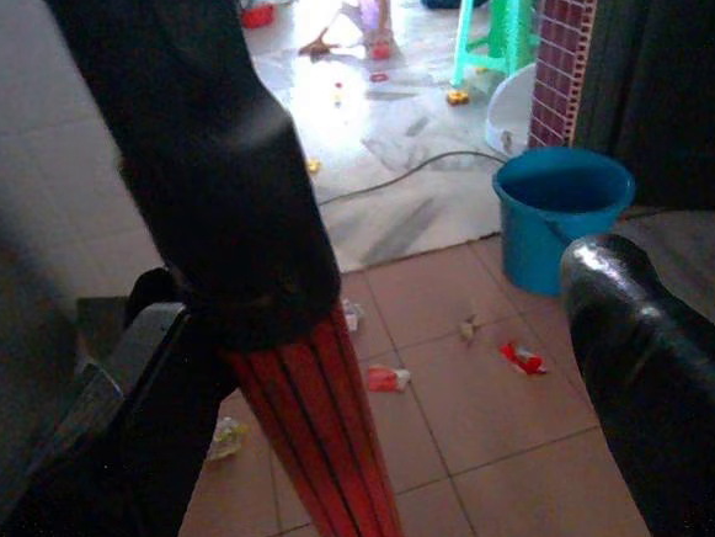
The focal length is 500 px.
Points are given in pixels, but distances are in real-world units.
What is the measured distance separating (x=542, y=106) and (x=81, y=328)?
118.1 centimetres

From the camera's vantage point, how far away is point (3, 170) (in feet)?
2.972

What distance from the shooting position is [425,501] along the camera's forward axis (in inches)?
31.64

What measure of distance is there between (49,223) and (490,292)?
2.971 ft

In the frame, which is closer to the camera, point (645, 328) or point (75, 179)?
point (645, 328)

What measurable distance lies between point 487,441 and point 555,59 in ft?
2.832

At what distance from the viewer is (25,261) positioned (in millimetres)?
963

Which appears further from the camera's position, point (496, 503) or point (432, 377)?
point (432, 377)

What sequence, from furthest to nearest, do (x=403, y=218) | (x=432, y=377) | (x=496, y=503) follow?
(x=403, y=218), (x=432, y=377), (x=496, y=503)

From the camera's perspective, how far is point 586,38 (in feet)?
3.399

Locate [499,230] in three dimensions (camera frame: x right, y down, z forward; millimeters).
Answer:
(362, -97, 1268)

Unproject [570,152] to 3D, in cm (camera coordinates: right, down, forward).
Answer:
(46.2, -25.3, 106.7)

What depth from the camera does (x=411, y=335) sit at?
104.4 centimetres

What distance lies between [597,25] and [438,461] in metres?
0.920

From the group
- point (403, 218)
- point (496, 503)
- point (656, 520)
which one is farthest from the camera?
point (403, 218)

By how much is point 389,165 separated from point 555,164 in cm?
60.8

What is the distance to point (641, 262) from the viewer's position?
0.098 meters

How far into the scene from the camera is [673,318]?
74 millimetres

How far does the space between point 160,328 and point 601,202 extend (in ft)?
3.738

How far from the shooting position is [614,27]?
3.346 feet

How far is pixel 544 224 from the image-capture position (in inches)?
36.87

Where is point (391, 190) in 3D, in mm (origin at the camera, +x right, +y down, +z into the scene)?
(103, -231, 1471)
